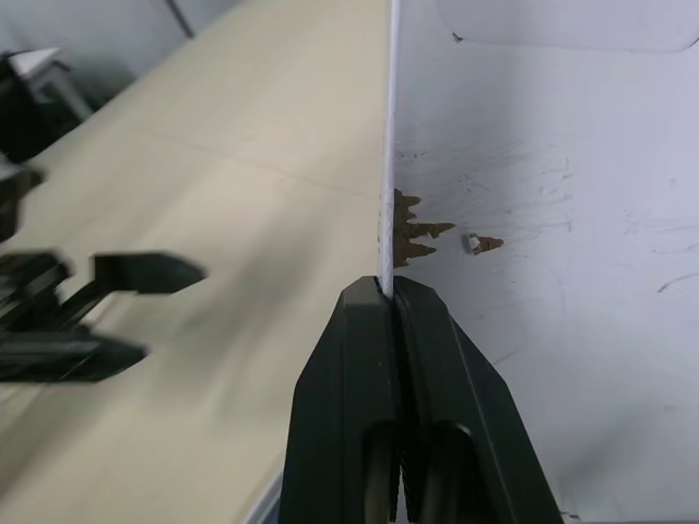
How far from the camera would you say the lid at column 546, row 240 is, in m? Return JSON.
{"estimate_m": 0.128}
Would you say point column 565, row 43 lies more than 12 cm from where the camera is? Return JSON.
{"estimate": true}
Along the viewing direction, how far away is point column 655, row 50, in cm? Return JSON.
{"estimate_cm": 15.8}
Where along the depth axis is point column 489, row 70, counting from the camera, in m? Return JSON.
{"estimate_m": 0.151}
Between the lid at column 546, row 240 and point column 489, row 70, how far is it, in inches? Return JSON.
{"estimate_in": 2.6}
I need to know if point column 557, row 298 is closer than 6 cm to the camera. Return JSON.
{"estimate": false}
